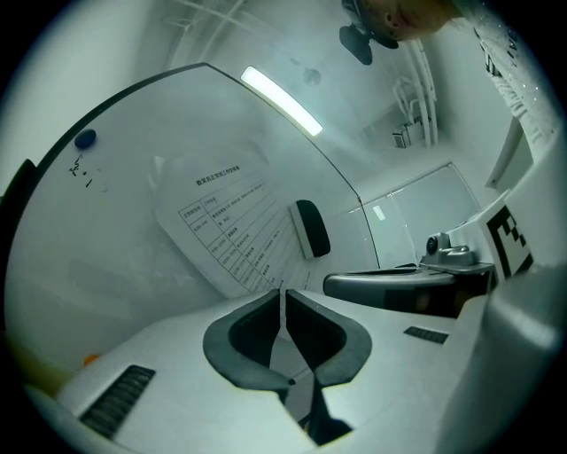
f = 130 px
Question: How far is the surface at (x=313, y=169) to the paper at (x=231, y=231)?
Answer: I get 39.7 cm.

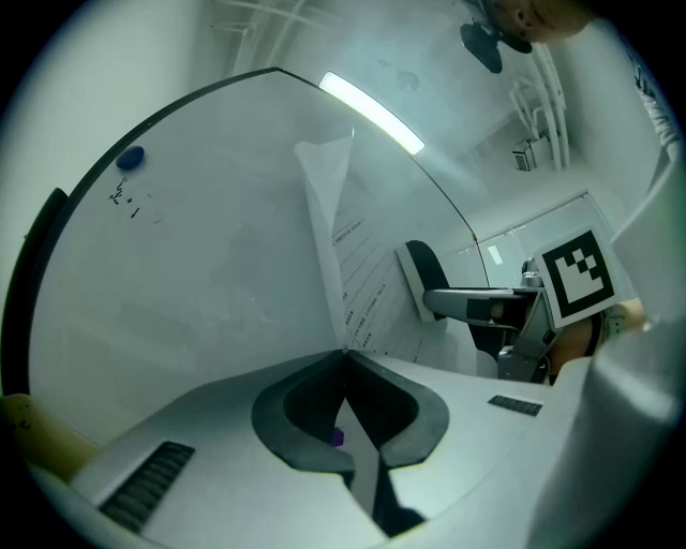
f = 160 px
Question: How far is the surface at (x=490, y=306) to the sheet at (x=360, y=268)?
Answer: I get 13.1 cm.

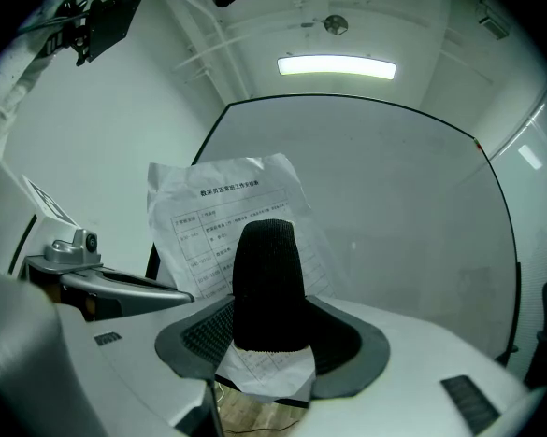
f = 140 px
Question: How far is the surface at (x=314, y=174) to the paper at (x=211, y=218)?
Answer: I get 25.2 cm.

